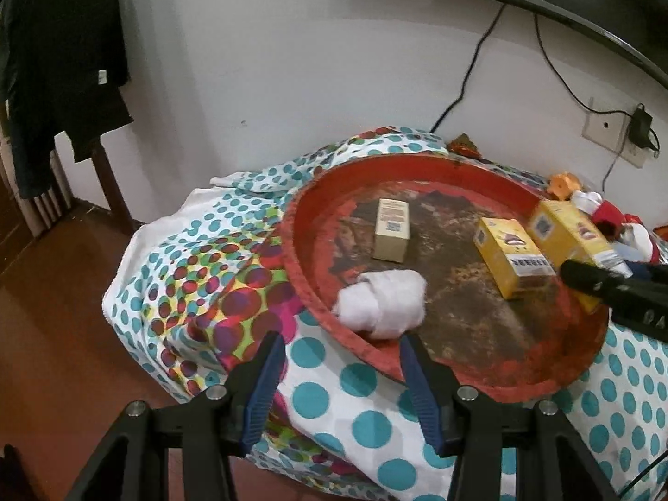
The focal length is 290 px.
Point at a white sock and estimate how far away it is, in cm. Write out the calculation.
Location: (383, 303)
Endpoints: (334, 304), (425, 304)
Size in pixels = 425 - 334 = 91 px
Physical size: about 6.1 cm
Depth = focal length * physical size / size in pixels = 290 * 6.1 / 91 = 19.4 cm
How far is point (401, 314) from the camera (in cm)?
18.0
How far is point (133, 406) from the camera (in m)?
0.06
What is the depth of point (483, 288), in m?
0.23
